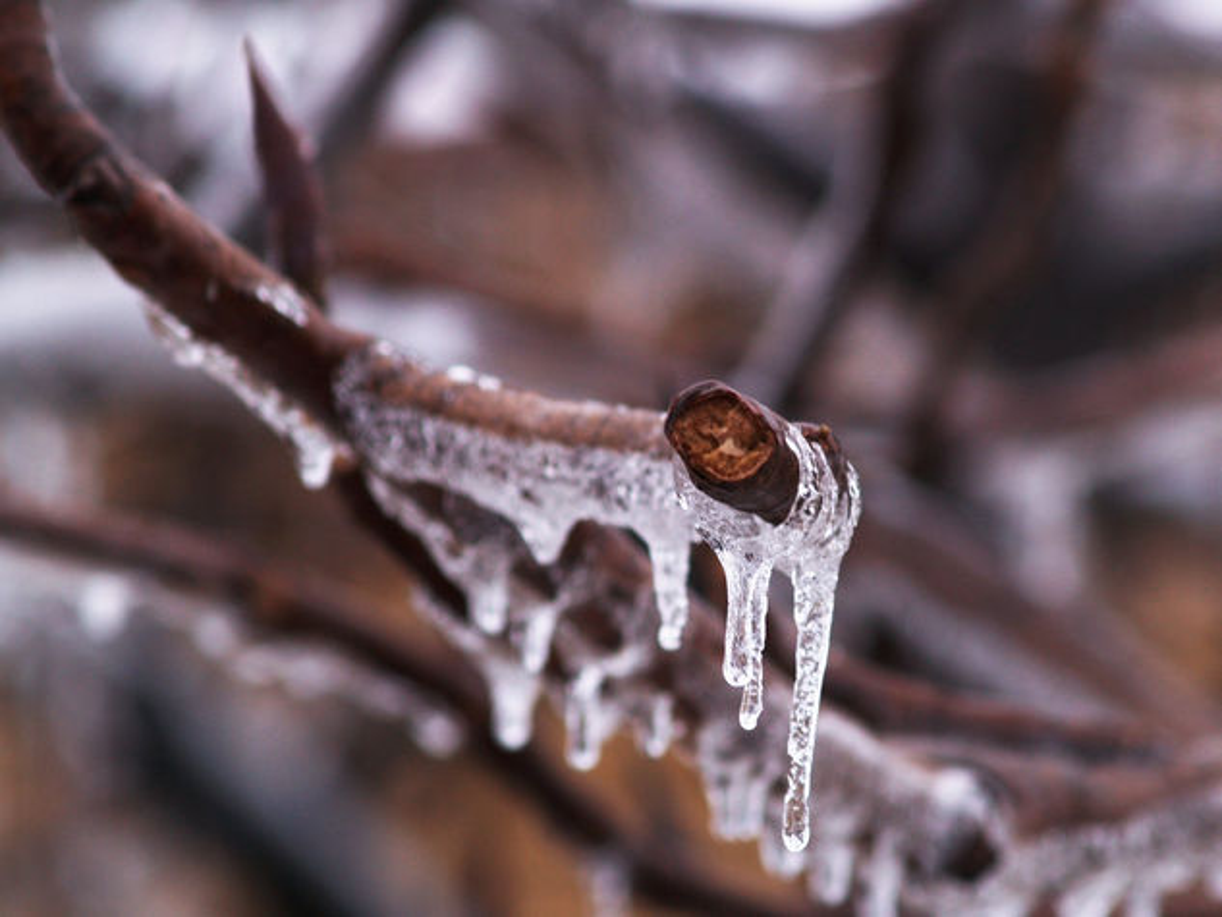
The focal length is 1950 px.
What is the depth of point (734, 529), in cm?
12.7
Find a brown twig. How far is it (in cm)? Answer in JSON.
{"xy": [288, 188], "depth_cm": 15.8}
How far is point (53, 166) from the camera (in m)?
0.144
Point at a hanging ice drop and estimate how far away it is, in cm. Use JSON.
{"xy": [811, 595], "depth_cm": 13.5}
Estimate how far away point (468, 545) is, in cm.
15.5
